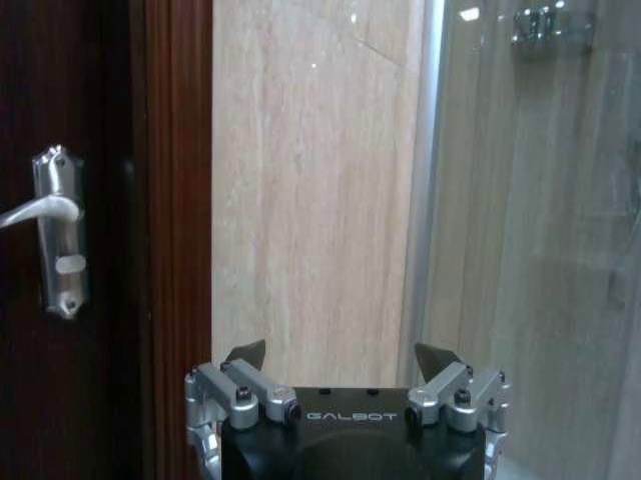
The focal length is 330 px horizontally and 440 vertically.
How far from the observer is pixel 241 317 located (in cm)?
43.7

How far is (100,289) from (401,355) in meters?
0.591

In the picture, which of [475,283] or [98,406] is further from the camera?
[475,283]

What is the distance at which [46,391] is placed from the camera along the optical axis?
0.371m

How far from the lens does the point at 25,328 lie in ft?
1.157

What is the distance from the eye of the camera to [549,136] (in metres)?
0.578

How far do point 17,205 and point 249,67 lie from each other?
0.272 m

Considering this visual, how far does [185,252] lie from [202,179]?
63 mm

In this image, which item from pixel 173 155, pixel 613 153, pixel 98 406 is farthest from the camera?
pixel 613 153

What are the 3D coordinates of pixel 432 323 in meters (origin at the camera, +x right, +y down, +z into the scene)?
(0.238, 0.135, 0.725)

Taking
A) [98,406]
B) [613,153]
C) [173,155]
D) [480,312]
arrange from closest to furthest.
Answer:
[173,155]
[98,406]
[613,153]
[480,312]

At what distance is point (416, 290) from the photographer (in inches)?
28.71

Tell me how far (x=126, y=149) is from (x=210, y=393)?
294mm

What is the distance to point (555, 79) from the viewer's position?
57.1cm

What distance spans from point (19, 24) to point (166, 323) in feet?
0.868

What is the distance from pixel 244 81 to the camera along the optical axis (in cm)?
40.3

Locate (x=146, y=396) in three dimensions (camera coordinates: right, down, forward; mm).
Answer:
(-199, 129, 362)

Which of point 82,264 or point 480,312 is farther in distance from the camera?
point 480,312

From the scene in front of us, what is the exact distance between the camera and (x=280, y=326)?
48.8cm

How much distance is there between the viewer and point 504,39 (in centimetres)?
62.0

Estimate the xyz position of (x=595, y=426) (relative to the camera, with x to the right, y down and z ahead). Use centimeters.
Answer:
(45.8, 23.4, 55.1)

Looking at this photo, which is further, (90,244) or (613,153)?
(613,153)

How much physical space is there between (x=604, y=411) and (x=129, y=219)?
742mm
